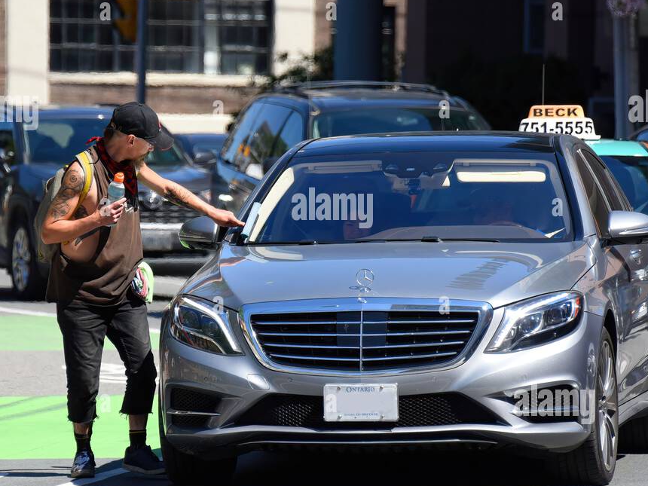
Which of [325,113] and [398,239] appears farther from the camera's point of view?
[325,113]

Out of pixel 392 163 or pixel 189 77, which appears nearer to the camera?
pixel 392 163

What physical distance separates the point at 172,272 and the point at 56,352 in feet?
24.3

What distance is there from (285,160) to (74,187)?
4.53 ft

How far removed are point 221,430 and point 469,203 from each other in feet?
6.21

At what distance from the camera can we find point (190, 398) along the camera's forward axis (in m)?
8.73

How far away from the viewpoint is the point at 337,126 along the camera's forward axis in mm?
16922

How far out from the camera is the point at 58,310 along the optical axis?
9.40 meters

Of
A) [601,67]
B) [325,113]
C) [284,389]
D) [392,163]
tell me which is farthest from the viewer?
[601,67]

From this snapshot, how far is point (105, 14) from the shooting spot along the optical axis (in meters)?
52.9

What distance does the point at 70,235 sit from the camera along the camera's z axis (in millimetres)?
9028

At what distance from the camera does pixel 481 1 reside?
36863 mm

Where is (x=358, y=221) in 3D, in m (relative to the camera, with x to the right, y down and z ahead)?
(0.16, -0.10, 9.65)

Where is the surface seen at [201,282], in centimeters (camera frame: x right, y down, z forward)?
(-55, 18, 906)

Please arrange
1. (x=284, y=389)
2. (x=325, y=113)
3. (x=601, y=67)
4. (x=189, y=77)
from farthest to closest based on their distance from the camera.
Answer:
(x=189, y=77), (x=601, y=67), (x=325, y=113), (x=284, y=389)

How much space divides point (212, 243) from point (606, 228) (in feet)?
6.29

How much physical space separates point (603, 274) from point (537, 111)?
18.4 ft

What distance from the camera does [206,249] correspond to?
9979mm

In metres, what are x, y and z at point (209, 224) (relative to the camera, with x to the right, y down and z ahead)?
(-0.57, -0.09, 10.01)

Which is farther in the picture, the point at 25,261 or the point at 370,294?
the point at 25,261

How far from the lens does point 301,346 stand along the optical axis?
8540 millimetres

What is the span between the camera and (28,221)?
18746 mm

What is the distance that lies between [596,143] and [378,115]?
149 inches
